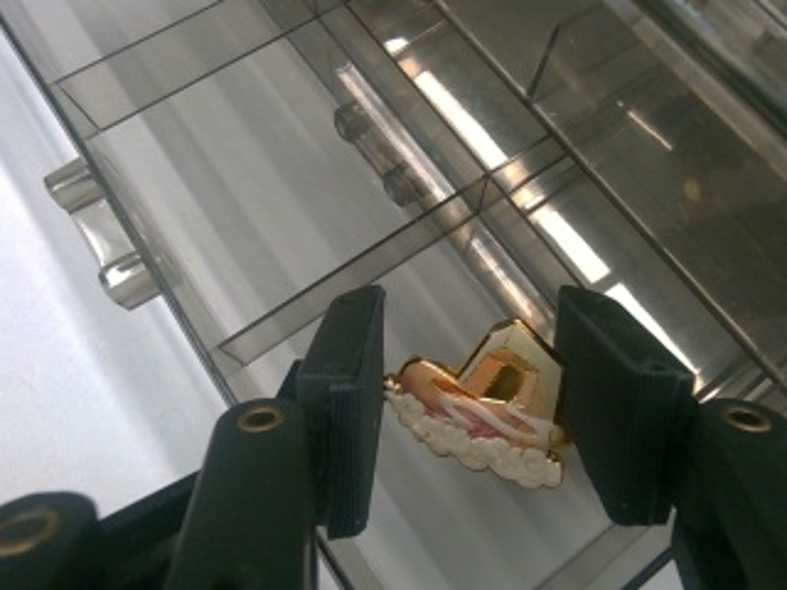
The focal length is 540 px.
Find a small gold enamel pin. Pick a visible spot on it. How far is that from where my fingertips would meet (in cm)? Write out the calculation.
Where the fingertips would meet: pixel (455, 325), depth ≈ 11.2 cm
Small gold enamel pin: pixel (475, 411), depth ≈ 8.6 cm
Ahead = object depth - fingertip depth = 8.6 - 11.2 = -2.6 cm
Right of the fingertips ≈ 0.1 cm
Down from the fingertips ≈ 1.2 cm
Total distance = sqrt(ahead^2 + right^2 + down^2) = sqrt((-2.6)^2 + 0.1^2 + 1.2^2) = 2.9 cm
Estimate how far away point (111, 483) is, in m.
0.14
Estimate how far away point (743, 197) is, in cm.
7.2
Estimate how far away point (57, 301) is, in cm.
15.0
